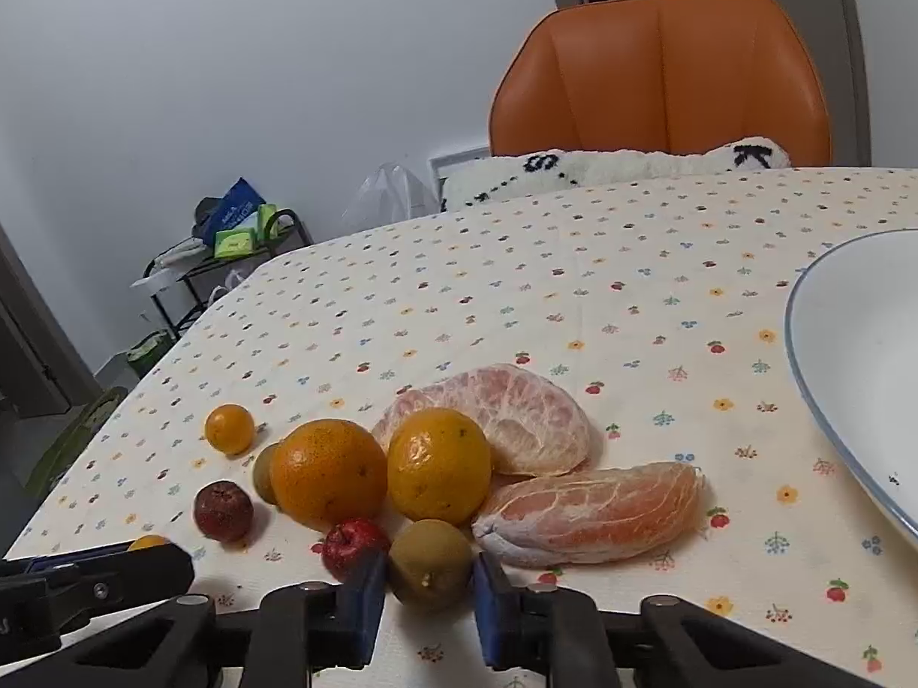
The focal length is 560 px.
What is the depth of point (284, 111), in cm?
157.6
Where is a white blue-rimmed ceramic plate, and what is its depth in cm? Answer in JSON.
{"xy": [901, 324], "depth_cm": 17.1}
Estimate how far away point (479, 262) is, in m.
0.361
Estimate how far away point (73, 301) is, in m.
2.301
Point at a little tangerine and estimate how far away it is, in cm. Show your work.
Location: (230, 425)
Endpoints: (218, 449), (243, 406)
Size in pixels = sqrt((243 - 218)^2 + (449 - 406)^2) = 50 px
Actual size ≈ 2.5 cm
Distance from the camera = focal length * actual size / size in pixels = 560 * 2.5 / 50 = 28.0 cm
